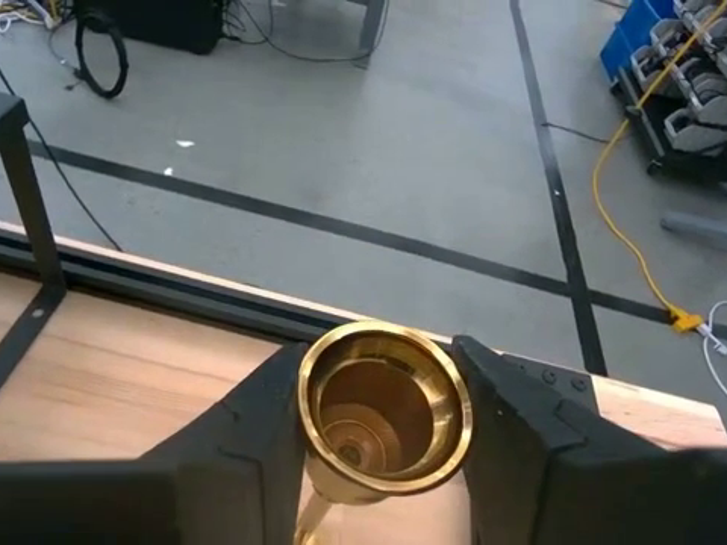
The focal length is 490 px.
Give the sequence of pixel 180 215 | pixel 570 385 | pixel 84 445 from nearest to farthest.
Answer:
pixel 84 445
pixel 570 385
pixel 180 215

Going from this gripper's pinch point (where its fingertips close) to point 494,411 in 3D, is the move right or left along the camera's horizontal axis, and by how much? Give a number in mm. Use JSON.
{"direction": "right", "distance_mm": 18}

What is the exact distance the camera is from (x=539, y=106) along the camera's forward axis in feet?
8.604

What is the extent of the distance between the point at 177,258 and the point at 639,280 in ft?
5.308

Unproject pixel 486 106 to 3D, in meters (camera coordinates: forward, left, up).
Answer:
(2.484, -0.607, 0.822)

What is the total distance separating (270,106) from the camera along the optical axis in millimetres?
2037

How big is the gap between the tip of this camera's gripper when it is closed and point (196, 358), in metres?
0.217

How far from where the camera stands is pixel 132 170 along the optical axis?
1595 millimetres

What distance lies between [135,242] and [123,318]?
47.98 inches

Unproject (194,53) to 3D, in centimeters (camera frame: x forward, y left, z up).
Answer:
(217.2, 76.5, 98.9)

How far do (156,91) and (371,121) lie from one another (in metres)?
0.894

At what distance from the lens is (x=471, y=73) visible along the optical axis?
2.693 m

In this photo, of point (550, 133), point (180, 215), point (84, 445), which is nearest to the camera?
point (84, 445)

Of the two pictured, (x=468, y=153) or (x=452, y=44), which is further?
(x=452, y=44)

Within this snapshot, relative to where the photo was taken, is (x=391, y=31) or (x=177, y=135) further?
(x=391, y=31)

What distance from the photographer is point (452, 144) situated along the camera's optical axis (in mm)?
2173

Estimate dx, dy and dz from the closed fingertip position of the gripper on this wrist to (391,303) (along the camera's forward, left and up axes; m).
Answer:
(1.380, -0.078, -0.074)

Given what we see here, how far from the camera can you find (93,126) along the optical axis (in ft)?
5.545

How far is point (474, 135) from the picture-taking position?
7.441 feet

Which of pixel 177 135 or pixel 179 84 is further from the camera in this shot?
pixel 179 84

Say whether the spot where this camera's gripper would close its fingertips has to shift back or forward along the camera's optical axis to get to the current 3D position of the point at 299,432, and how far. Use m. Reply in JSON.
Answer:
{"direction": "back", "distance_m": 0.027}

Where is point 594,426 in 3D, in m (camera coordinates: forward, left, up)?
(0.069, -0.031, -0.021)

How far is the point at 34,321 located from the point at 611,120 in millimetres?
2997

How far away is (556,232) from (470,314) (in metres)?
0.633

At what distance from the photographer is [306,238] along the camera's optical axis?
5.193 feet

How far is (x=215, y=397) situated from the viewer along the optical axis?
0.283 m

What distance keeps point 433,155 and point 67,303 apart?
75.61 inches
